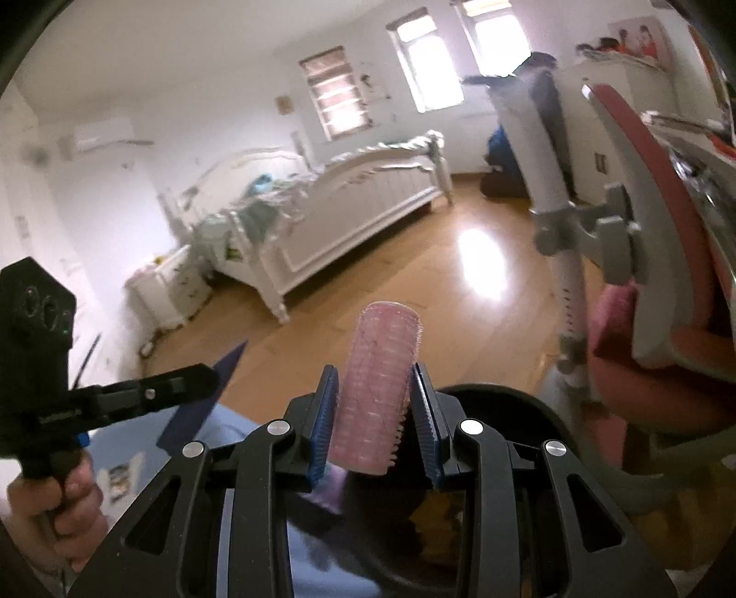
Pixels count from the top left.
Estimate, in the real 3D scene, the distance from the spot at pixel <518, 117> to the white bed at pixel <349, 207>. -> 150.8 cm.
Check if the pink hair roller is closer to camera than the spot at pixel <156, 250>. Write 1 for yes and 0 for no. -> 1
